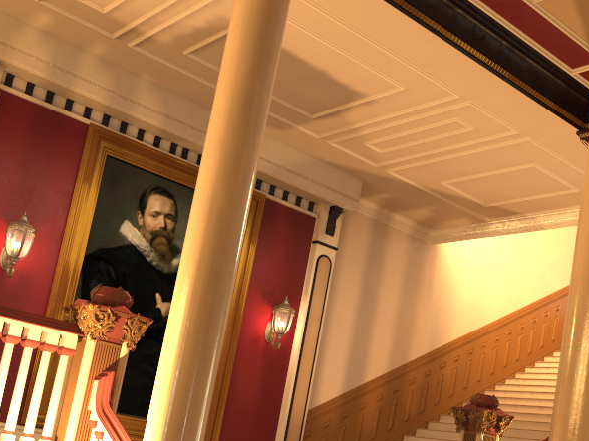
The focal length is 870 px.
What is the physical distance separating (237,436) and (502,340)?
5830 millimetres

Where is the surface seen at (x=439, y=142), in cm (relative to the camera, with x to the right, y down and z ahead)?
(172, -91, 1049)

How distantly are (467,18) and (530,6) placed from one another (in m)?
0.53

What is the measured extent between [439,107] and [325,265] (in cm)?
326

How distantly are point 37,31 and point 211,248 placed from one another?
5.33m

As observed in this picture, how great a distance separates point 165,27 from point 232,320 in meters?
3.81

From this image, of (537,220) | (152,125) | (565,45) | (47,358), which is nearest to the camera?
(47,358)

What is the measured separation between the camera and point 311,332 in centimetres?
1173

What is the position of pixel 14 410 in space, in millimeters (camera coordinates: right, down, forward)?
(-1825, 1255, 5686)

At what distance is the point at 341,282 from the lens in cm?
1263

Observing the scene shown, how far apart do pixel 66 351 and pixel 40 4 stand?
4424mm

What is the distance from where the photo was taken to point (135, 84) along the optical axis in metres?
10.2

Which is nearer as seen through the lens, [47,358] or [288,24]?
[47,358]

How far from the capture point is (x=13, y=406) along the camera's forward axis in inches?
224

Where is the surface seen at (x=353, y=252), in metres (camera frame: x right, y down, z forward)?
(0.89, 0.48, 12.84)

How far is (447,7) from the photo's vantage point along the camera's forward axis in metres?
7.32

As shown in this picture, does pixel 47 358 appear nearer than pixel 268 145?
Yes

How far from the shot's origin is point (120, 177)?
10.3 m

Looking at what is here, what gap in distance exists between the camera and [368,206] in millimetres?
13084

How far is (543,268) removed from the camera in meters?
15.7

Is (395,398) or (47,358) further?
(395,398)

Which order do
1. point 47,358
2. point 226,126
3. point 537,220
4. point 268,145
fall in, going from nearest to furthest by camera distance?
1. point 226,126
2. point 47,358
3. point 268,145
4. point 537,220

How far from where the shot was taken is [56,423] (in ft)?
19.7
